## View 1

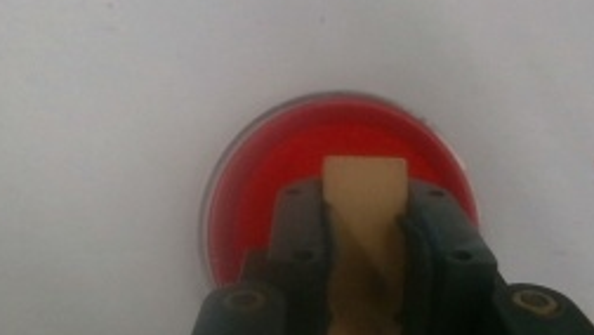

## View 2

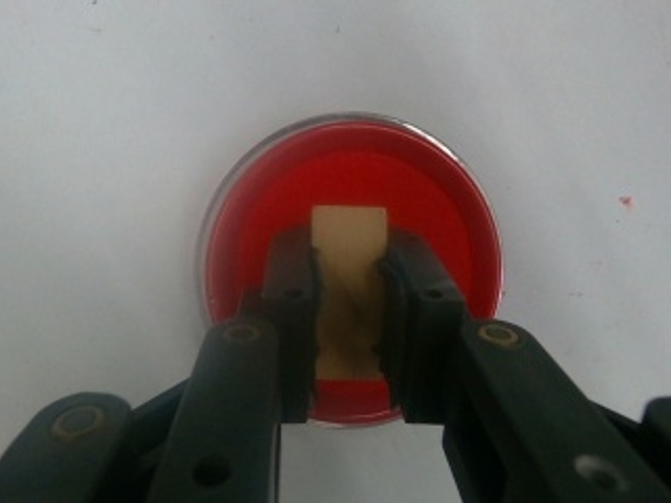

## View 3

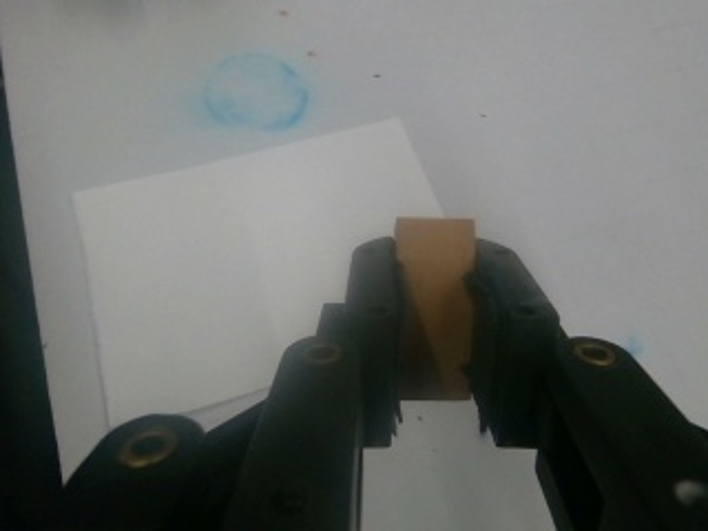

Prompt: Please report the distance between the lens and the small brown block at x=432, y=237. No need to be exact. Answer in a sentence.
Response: The depth of the small brown block at x=432, y=237 is 9 cm.

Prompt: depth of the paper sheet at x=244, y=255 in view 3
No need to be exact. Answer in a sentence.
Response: Judging by eye, the paper sheet at x=244, y=255 in view 3 is 21 cm from the camera.

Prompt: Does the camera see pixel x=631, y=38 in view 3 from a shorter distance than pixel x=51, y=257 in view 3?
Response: no

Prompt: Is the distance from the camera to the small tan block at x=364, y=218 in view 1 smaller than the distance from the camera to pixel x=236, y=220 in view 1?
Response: yes

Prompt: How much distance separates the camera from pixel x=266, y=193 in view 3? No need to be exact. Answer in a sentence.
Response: Pixel x=266, y=193 in view 3 sits 22 cm from the camera.

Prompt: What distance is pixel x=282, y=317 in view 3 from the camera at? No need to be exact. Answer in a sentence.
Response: The photo places pixel x=282, y=317 in view 3 at a depth of 20 cm.

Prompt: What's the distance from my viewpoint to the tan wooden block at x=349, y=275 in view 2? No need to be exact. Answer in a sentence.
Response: The tan wooden block at x=349, y=275 in view 2 sits 9 cm from the camera.

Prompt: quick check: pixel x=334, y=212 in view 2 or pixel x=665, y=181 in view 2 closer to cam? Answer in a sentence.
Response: Weighing pixel x=334, y=212 in view 2 against pixel x=665, y=181 in view 2 for camera distance, the nearer is pixel x=334, y=212 in view 2.

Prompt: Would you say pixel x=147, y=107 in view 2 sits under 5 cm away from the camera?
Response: no

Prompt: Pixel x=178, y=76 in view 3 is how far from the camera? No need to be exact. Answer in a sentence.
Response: Pixel x=178, y=76 in view 3 has a depth from the camera of 23 cm.

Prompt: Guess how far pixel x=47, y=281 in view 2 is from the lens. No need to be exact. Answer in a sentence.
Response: The depth of pixel x=47, y=281 in view 2 is 11 cm.

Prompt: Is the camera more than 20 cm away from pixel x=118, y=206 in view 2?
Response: no

